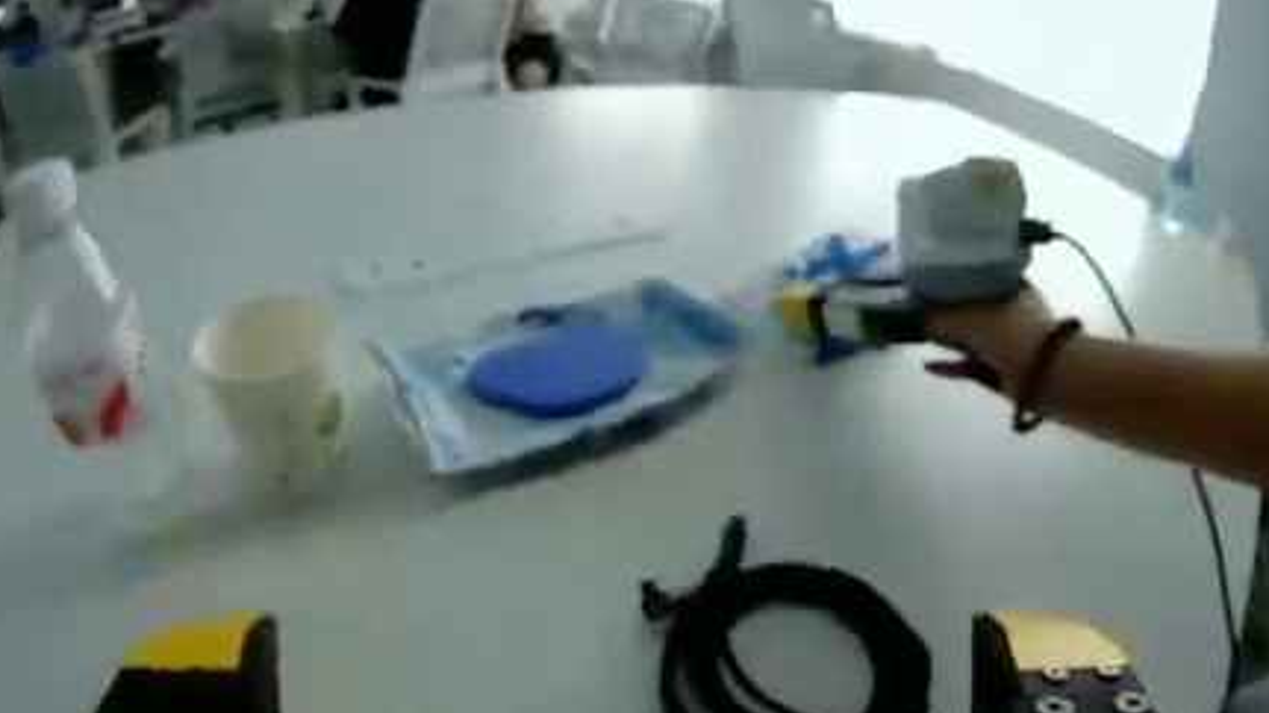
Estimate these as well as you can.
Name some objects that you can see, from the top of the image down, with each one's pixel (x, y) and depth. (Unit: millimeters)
- paper cup: [269, 363]; 256 mm
- blue oval object: [575, 369]; 354 mm
- dark bracelet: [1026, 416]; 277 mm

